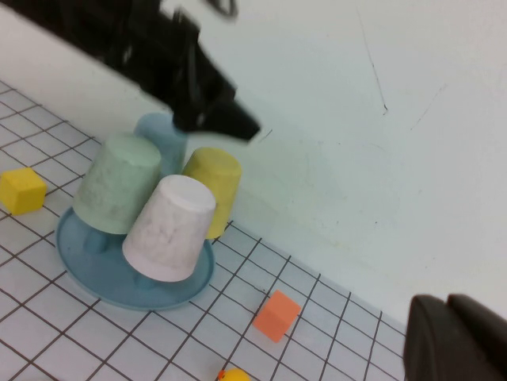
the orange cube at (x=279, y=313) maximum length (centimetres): 4.3
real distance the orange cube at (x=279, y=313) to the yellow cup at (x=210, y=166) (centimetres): 15.7
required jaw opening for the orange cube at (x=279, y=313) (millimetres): 30
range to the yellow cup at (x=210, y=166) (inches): 17.5
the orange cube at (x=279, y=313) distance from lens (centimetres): 46.5
